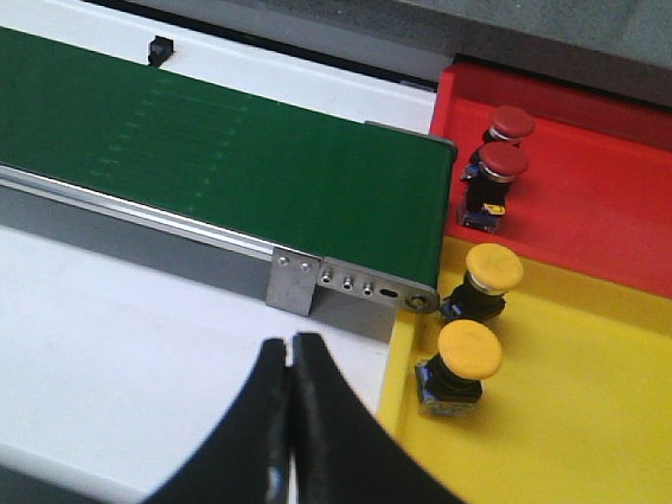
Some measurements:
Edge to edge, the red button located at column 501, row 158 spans 0.036 meters.
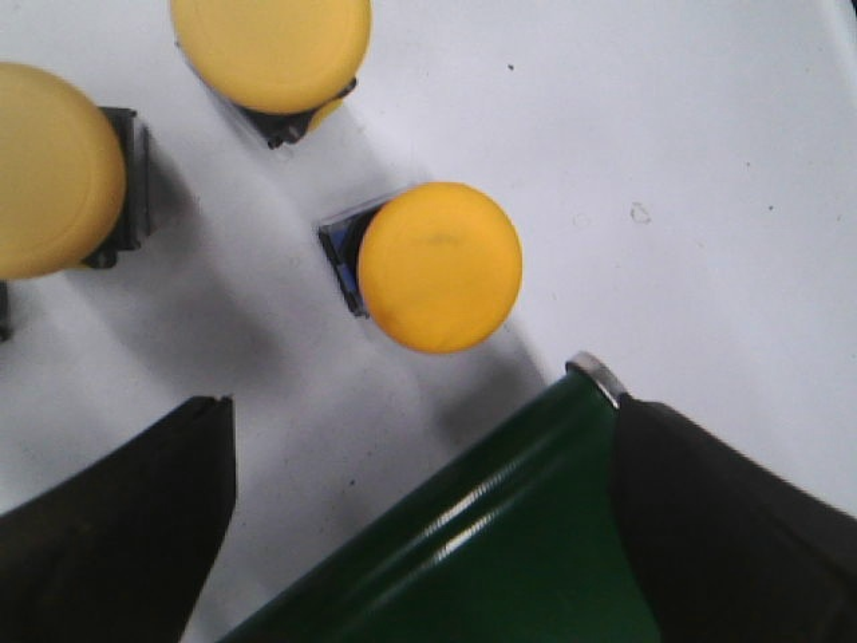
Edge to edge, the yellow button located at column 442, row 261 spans 0.038 meters.
